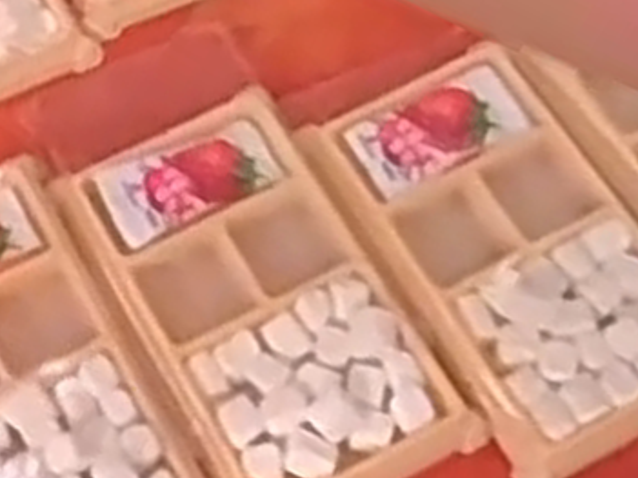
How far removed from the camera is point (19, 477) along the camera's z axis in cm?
41.1

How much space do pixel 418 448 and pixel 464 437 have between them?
1.6 cm

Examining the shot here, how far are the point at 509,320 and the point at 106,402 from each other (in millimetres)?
124

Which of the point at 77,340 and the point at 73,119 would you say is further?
the point at 73,119

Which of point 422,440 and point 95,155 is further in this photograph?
point 95,155

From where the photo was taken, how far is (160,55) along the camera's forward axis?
0.490 m

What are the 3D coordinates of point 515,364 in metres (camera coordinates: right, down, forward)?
(0.058, 0.037, 0.438)

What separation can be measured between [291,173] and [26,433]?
0.119m

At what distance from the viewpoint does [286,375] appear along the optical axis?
431mm

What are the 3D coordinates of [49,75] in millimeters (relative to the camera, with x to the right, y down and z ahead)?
(-91, -56, 484)

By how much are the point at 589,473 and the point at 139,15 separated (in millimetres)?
211

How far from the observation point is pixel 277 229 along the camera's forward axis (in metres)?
0.453

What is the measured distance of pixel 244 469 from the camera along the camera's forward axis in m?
0.419

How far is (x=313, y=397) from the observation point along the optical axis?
16.79 inches

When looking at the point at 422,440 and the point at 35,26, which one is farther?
the point at 35,26

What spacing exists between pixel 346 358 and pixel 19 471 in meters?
0.102

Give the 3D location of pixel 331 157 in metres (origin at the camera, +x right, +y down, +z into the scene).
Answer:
(0.004, -0.026, 0.466)

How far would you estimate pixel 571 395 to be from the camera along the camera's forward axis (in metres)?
0.434

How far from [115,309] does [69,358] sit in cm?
2.1

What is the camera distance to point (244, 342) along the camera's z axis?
43.6cm

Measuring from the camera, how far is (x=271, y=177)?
462mm
